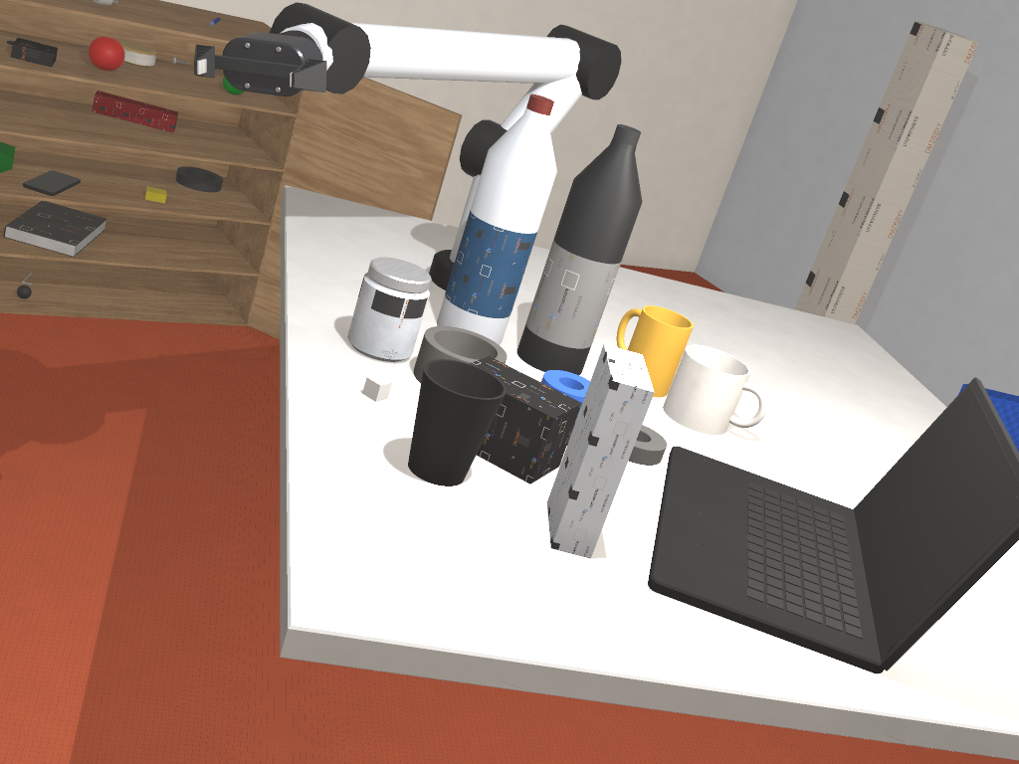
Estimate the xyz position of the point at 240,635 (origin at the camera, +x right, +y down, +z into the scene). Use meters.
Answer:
(-0.422, 0.397, 1.921)

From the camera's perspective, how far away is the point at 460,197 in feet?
13.375

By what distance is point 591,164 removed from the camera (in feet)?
4.816

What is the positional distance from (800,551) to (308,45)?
732 mm

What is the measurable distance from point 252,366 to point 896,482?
1.807 metres

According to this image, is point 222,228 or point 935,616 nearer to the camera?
point 935,616

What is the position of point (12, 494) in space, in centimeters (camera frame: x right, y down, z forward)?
(-84.3, 19.1, 207.8)

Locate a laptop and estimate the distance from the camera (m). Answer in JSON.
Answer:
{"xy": [840, 552], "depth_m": 1.279}

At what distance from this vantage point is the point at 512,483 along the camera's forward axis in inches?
48.22

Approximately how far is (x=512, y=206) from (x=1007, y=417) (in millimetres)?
1985

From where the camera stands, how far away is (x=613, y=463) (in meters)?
1.095

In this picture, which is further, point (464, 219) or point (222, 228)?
point (222, 228)

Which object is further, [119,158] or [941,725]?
[119,158]

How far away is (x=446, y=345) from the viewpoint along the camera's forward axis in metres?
1.433

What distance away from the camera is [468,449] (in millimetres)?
1161

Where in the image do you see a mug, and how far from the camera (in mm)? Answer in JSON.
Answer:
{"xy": [711, 391], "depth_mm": 1483}

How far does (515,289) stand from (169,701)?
77.7 centimetres

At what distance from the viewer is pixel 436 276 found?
1703 mm

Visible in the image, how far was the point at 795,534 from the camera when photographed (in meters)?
1.288
